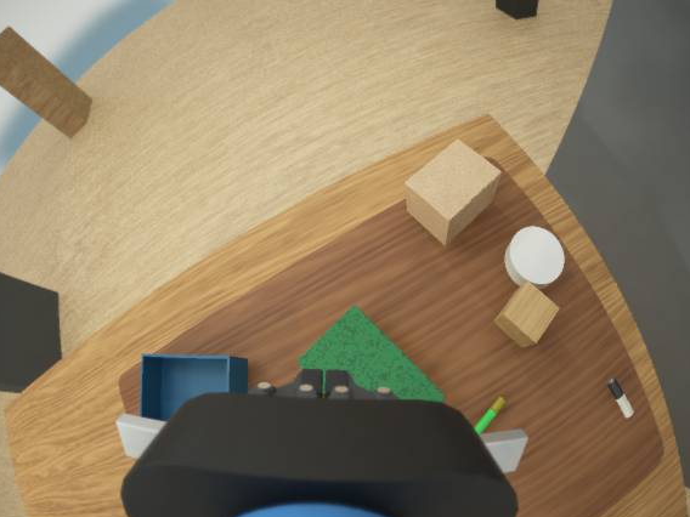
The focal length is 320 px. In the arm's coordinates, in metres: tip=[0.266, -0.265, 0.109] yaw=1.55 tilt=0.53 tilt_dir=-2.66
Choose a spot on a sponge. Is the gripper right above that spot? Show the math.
Sponge: pixel (368, 358)
Spot straight below the gripper: (369, 380)
Offset right in the picture ~ -0.001 m
Offset up in the picture ~ 0.018 m
Picture right, in the arm's axes = (cos(yaw), sin(yaw)) = (cos(1.55), sin(1.55)) = (0.021, 1.000)
Picture up, in the arm's axes = (-sin(yaw), cos(yaw)) = (-1.000, 0.021)
Move = offset right * picture right + offset up * picture up = -0.001 * (0.021, 1.000) + 0.018 * (-1.000, 0.021) = (-0.018, -0.001) m
Goal = tip + move = (0.266, -0.265) + (-0.018, -0.001) = (0.248, -0.266) m
Length of the move = sqrt((-0.018)**2 + (-0.001)**2) = 0.018 m
Lined up (within 0.02 m)? 0.018 < 0.02, so yes
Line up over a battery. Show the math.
Battery: pixel (620, 397)
Spot straight below the gripper: (369, 380)
Offset right in the picture ~ 0.244 m
Offset up in the picture ~ -0.032 m
Picture right, in the arm's axes = (cos(yaw), sin(yaw)) = (cos(1.55), sin(1.55)) = (0.021, 1.000)
Picture up, in the arm's axes = (-sin(yaw), cos(yaw)) = (-1.000, 0.021)
Move = offset right * picture right + offset up * picture up = 0.244 * (0.021, 1.000) + (-0.032) * (-1.000, 0.021) = (0.037, 0.243) m
Goal = tip + move = (0.266, -0.265) + (0.037, 0.243) = (0.303, -0.022) m
Length of the move = sqrt(0.037**2 + 0.243**2) = 0.246 m
Lined up before the move (within 0.02 m)? 0.246 >= 0.02, so no
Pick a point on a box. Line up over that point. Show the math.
Box: pixel (451, 191)
Spot straight below the gripper: (369, 380)
Offset right in the picture ~ 0.075 m
Offset up in the picture ~ 0.156 m
Picture right, in the arm's axes = (cos(yaw), sin(yaw)) = (cos(1.55), sin(1.55)) = (0.021, 1.000)
Picture up, in the arm's axes = (-sin(yaw), cos(yaw)) = (-1.000, 0.021)
Move = offset right * picture right + offset up * picture up = 0.075 * (0.021, 1.000) + 0.156 * (-1.000, 0.021) = (-0.154, 0.078) m
Goal = tip + move = (0.266, -0.265) + (-0.154, 0.078) = (0.112, -0.187) m
Length of the move = sqrt((-0.154)**2 + 0.078**2) = 0.173 m
Lined up before the move (within 0.02 m)? 0.173 >= 0.02, so no
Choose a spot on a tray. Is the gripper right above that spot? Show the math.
Tray: pixel (186, 380)
Spot straight below the gripper: (369, 380)
Offset right in the picture ~ -0.211 m
Offset up in the picture ~ -0.014 m
Picture right, in the arm's axes = (cos(yaw), sin(yaw)) = (cos(1.55), sin(1.55)) = (0.021, 1.000)
Picture up, in the arm's axes = (-sin(yaw), cos(yaw)) = (-1.000, 0.021)
Move = offset right * picture right + offset up * picture up = -0.211 * (0.021, 1.000) + (-0.014) * (-1.000, 0.021) = (0.010, -0.211) m
Goal = tip + move = (0.266, -0.265) + (0.010, -0.211) = (0.276, -0.476) m
Length of the move = sqrt(0.010**2 + (-0.211)**2) = 0.211 m
Lined up (within 0.02 m)? 0.211 >= 0.02, so no
